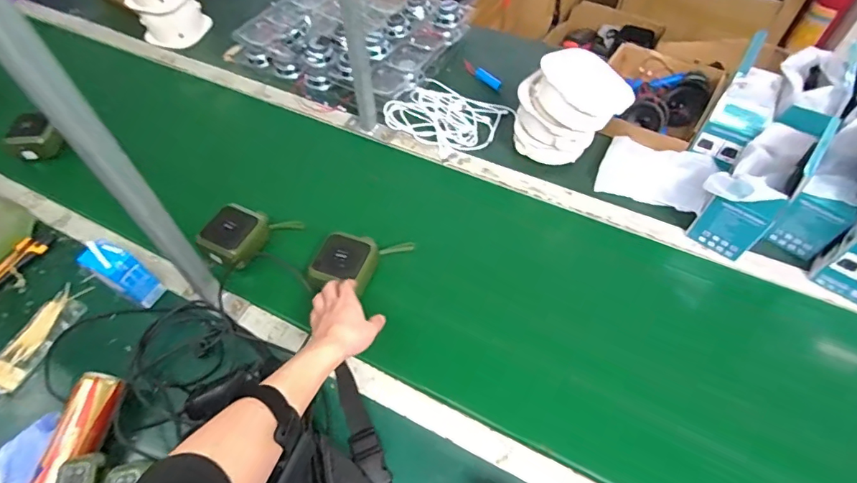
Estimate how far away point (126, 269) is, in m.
0.684
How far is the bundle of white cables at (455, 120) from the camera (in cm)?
95.1
